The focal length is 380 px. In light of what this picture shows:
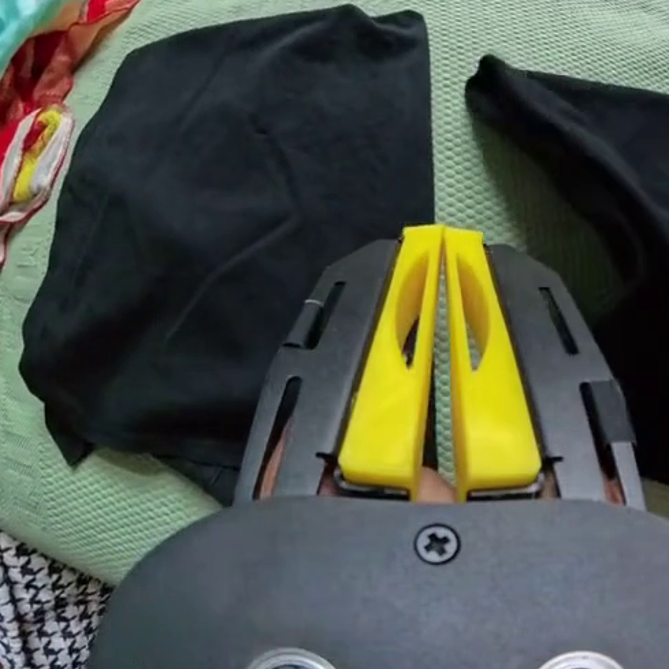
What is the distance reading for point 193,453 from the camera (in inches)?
10.12

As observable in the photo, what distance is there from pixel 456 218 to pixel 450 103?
0.322ft

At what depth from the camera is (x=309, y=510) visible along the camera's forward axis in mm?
61

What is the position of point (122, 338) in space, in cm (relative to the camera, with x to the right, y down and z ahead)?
(-15.0, 0.9, 25.9)

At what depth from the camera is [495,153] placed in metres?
0.235

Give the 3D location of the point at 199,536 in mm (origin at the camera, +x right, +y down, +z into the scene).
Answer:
(-24, 34, 61)

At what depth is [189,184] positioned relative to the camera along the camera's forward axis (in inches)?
10.02

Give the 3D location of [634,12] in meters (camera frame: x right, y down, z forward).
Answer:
(0.303, -0.339, 0.222)

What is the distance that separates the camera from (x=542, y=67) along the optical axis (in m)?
0.234

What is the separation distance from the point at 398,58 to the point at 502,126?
0.099 metres

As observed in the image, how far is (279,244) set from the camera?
244 millimetres

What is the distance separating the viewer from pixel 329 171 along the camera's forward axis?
0.245 m

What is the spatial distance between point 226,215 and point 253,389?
0.366ft

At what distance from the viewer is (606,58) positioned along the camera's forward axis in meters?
0.224

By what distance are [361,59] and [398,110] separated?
59 mm

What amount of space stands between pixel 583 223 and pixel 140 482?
0.387 metres

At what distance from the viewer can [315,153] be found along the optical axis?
0.248 metres

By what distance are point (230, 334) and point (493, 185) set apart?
20.2cm
